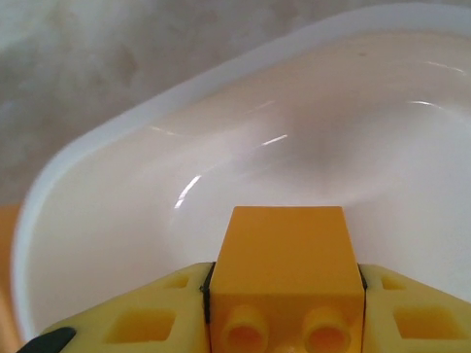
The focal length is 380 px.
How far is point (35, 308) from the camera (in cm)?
11.6
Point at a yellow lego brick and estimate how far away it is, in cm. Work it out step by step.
Pixel: (286, 286)
Opposite edges: (211, 289), (362, 289)
Size in the image = 362 − 211 = 151 px
Actual size ≈ 3.0 cm
Depth = focal length × actual size / size in the image = 380 × 3.0 / 151 = 7.5 cm
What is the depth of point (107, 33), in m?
0.18
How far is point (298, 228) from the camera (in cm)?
9.6
